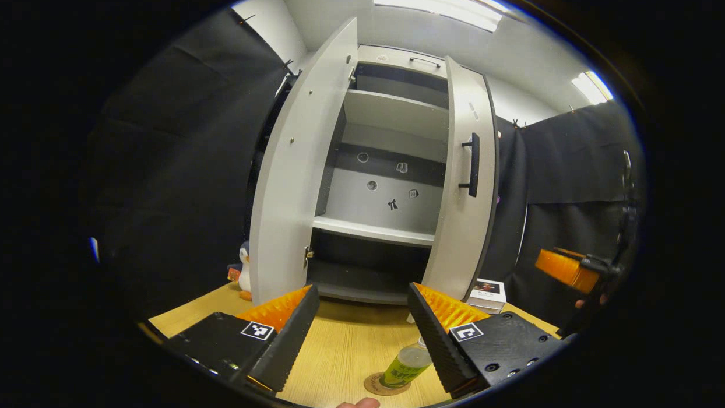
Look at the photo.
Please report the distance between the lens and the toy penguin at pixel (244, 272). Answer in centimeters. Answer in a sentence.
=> Its depth is about 48.0 centimeters.
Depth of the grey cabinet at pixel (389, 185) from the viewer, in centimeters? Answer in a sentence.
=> It's roughly 70.4 centimeters from the lens.
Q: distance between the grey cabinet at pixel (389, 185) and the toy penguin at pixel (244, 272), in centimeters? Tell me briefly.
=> Straight line: 63.2 centimeters.
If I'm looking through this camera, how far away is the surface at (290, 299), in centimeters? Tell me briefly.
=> Close to 11.2 centimeters.
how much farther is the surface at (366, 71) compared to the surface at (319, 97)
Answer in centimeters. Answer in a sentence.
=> The gap is 23.4 centimeters.
